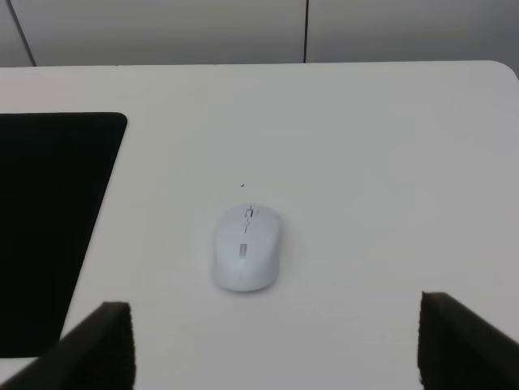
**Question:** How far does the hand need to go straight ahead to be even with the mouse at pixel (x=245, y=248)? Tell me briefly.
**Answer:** 28 centimeters or so.

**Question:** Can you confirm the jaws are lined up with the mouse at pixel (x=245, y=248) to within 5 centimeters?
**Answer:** no

